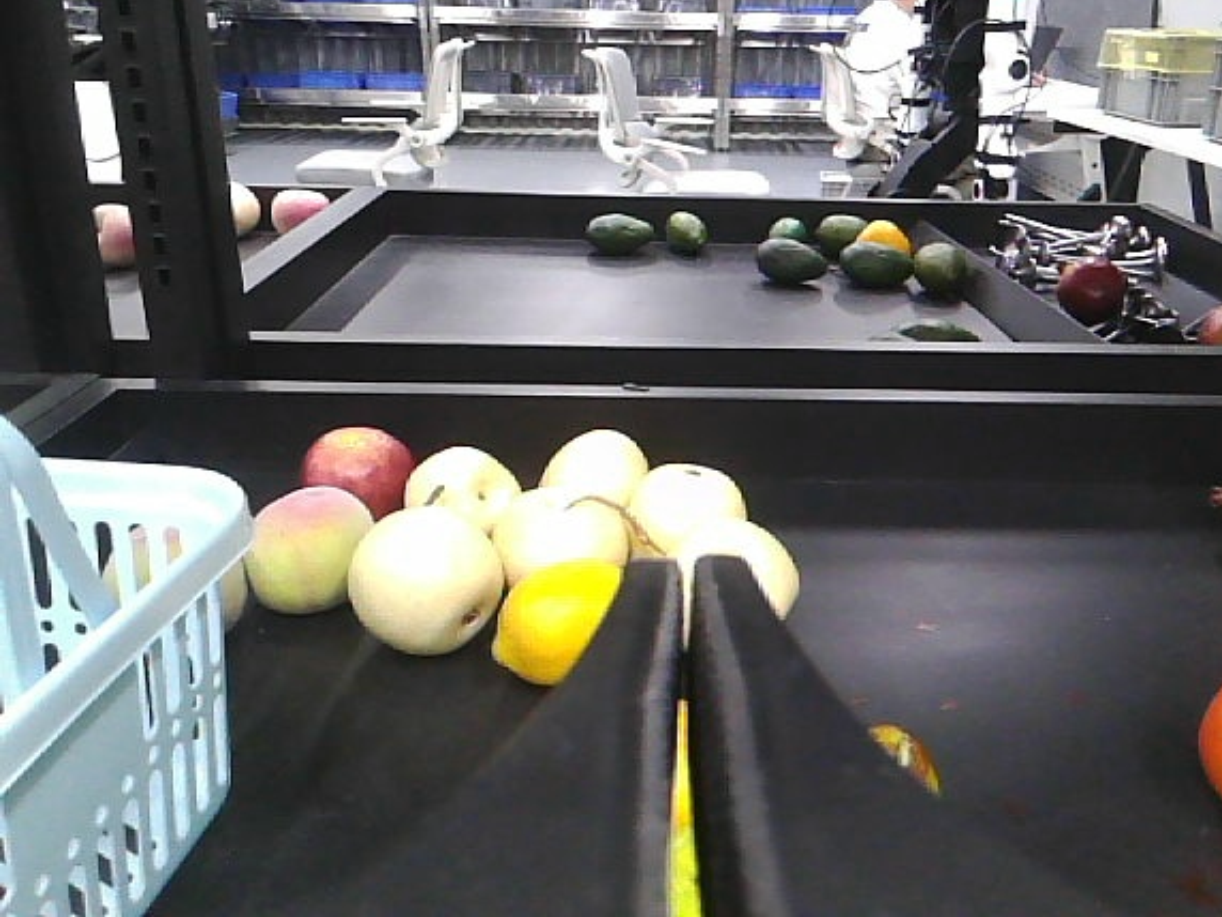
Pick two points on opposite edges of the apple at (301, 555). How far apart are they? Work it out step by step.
True size ≈ 8.1 cm
Endpoints: (280, 612), (327, 486)
Apparent size = √((327 − 280)² + (612 − 486)²) = 134 px
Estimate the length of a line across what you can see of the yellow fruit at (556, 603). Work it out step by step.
True size ≈ 6.7 cm
Endpoints: (519, 673), (580, 560)
Apparent size = √((580 − 519)² + (673 − 560)²) = 128 px
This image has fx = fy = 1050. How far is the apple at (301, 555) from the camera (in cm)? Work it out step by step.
Distance from the camera = focal length × true size / apparent size = 1050 × 8.1 / 134 = 63.5 cm
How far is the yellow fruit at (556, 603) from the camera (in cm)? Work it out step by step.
Distance from the camera = focal length × true size / apparent size = 1050 × 6.7 / 128 = 55.0 cm
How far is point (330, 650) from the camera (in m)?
0.62
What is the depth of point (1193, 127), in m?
2.64
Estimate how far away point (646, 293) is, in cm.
132.5
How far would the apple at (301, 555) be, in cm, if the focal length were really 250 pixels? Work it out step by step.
Distance from the camera = focal length × true size / apparent size = 250 × 8.1 / 134 = 15.1 cm
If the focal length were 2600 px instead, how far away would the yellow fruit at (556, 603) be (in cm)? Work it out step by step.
Distance from the camera = focal length × true size / apparent size = 2600 × 6.7 / 128 = 136.1 cm
